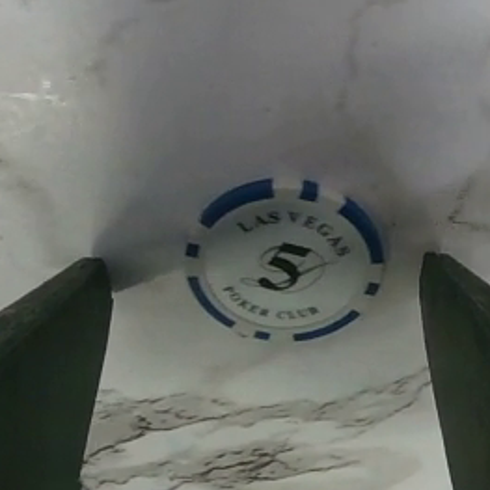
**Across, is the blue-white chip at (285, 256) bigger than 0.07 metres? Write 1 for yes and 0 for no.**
0

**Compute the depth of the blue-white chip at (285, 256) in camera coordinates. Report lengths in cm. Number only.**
15.0

